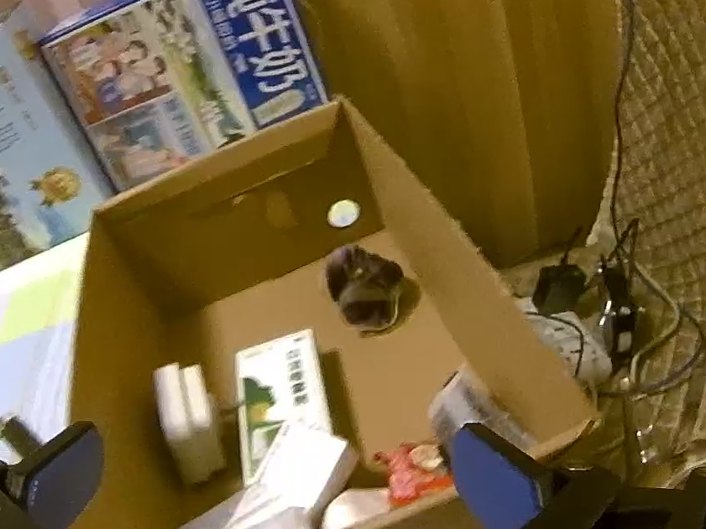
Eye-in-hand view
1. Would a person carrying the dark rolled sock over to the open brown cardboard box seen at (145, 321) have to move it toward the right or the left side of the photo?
Left
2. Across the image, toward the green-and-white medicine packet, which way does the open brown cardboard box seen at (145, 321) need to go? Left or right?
Right
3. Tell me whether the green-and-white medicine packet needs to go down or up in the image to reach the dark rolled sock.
Up
